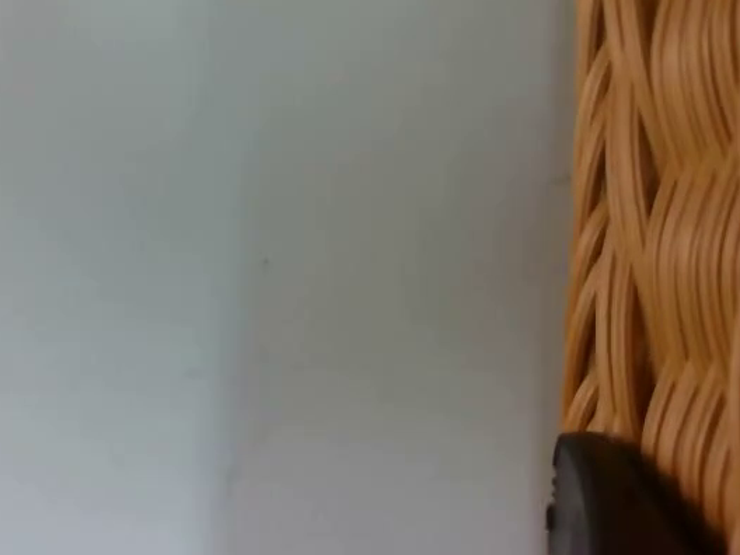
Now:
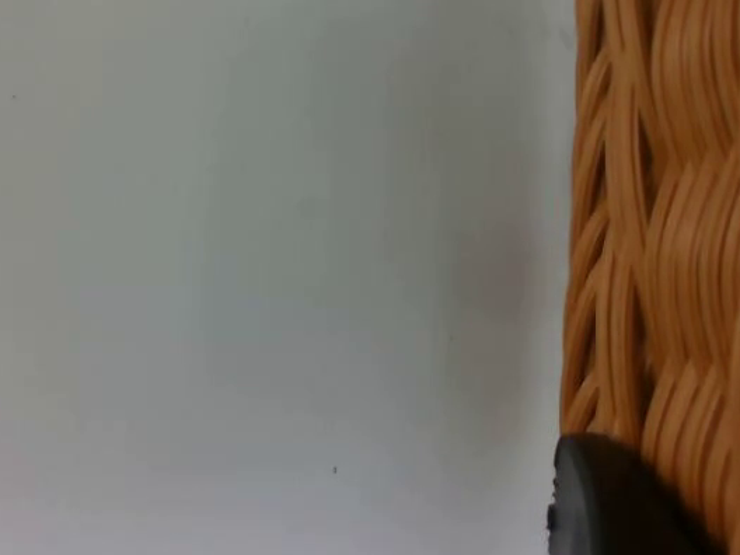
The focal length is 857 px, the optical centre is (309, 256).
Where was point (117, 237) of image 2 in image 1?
out of view
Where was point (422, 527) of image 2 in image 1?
out of view
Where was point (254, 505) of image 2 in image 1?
out of view
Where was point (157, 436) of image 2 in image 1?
out of view
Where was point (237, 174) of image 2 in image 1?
out of view
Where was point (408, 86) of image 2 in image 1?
out of view
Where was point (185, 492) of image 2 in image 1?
out of view
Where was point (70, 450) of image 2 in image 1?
out of view
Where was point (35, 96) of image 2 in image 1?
out of view
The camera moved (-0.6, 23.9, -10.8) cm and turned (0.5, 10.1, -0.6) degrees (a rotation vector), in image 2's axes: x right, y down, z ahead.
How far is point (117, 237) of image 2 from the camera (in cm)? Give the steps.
In image 1: out of view, so can't triangulate
Estimated depth ≈ 27.8 cm
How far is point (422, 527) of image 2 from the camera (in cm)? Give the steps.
In image 1: out of view, so can't triangulate
Estimated depth ≈ 32.2 cm
